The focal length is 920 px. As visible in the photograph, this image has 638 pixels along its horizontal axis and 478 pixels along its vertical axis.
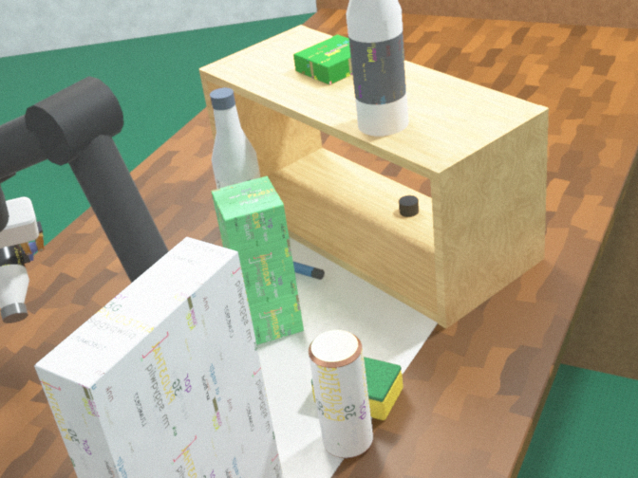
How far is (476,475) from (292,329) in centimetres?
30.5

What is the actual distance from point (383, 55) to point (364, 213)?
0.341 metres

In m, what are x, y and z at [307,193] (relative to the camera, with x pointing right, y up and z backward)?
(-0.018, 0.067, -1.369)

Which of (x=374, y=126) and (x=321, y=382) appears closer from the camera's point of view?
(x=321, y=382)

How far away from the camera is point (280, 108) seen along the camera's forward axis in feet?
3.829

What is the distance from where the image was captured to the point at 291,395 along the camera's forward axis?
103.9 centimetres

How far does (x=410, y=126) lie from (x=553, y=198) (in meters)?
0.331

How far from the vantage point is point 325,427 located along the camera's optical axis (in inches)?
36.85

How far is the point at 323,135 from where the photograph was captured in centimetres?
154.2

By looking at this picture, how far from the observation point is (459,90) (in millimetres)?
1137

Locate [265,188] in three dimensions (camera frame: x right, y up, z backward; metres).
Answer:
(-0.061, 0.058, -1.058)

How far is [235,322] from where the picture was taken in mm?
810

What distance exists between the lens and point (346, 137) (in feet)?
3.561

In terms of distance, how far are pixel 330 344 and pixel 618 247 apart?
1.309 m

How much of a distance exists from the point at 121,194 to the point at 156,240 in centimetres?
5.7

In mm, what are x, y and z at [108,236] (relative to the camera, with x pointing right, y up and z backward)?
(-200, 2, -881)

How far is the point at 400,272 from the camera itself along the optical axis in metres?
1.184

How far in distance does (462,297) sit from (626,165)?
0.418 metres

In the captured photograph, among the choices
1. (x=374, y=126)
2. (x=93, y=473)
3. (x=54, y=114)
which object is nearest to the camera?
(x=93, y=473)

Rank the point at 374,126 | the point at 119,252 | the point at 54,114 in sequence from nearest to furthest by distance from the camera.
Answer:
the point at 54,114 → the point at 119,252 → the point at 374,126

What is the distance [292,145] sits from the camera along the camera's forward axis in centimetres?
143.5

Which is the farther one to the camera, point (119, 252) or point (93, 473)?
point (119, 252)
